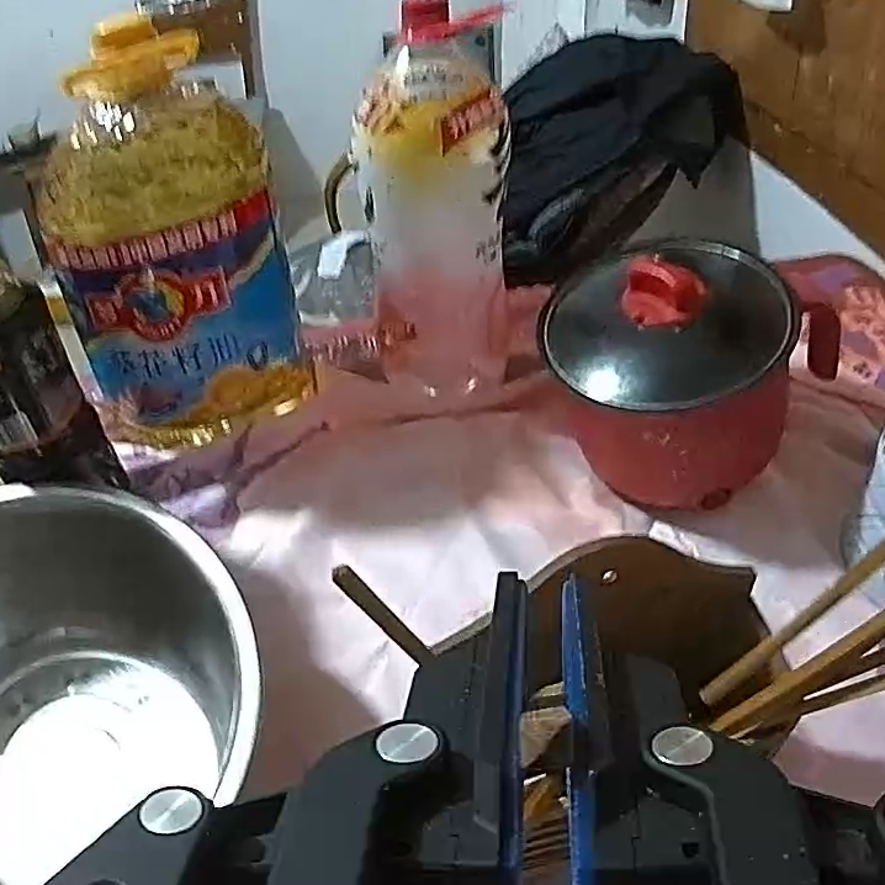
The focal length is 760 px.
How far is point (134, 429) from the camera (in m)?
0.499
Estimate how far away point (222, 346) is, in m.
0.479
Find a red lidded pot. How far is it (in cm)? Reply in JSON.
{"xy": [672, 370], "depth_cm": 44.9}
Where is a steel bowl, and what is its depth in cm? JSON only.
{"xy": [31, 697], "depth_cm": 37.9}
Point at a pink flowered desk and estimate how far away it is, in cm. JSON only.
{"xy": [345, 530], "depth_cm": 51.5}
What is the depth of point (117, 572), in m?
0.395
